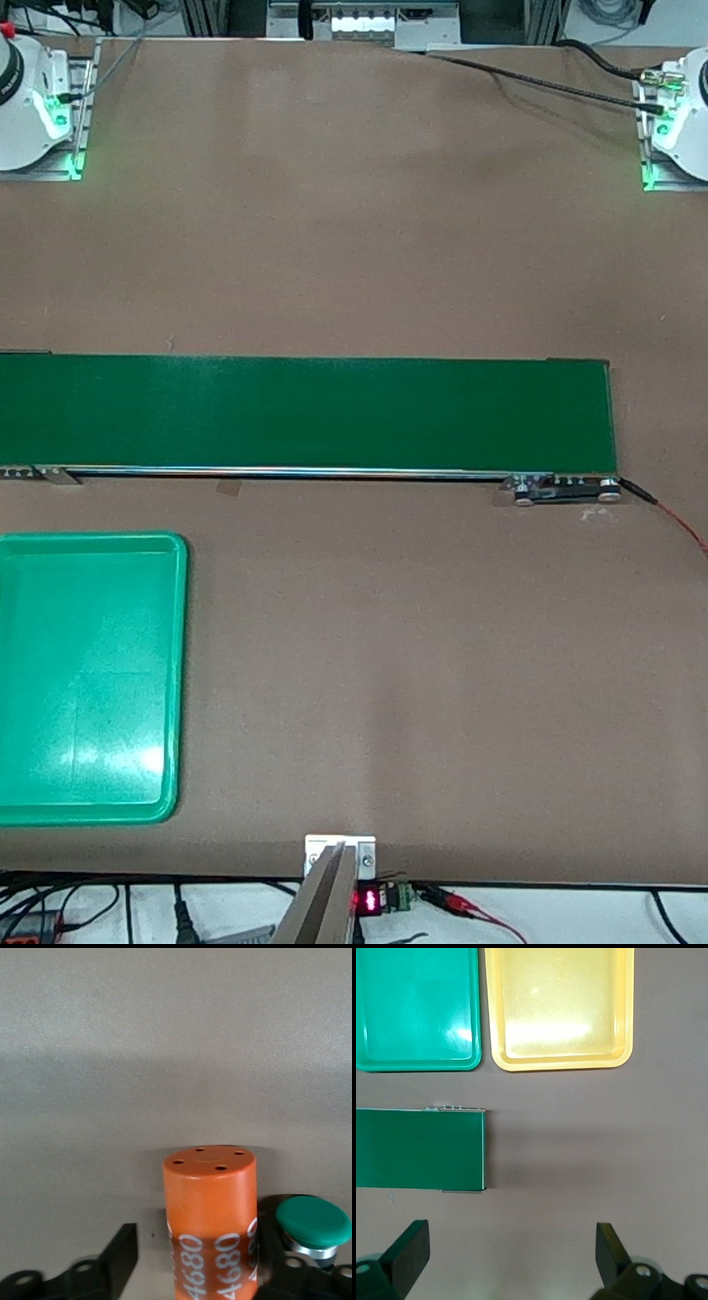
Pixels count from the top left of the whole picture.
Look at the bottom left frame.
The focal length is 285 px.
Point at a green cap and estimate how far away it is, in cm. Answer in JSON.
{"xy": [313, 1223], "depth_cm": 14.3}
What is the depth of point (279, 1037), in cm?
14.6
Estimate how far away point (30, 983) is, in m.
0.141
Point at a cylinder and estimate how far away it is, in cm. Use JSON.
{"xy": [210, 1190], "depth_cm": 11.7}
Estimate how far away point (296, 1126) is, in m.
0.156
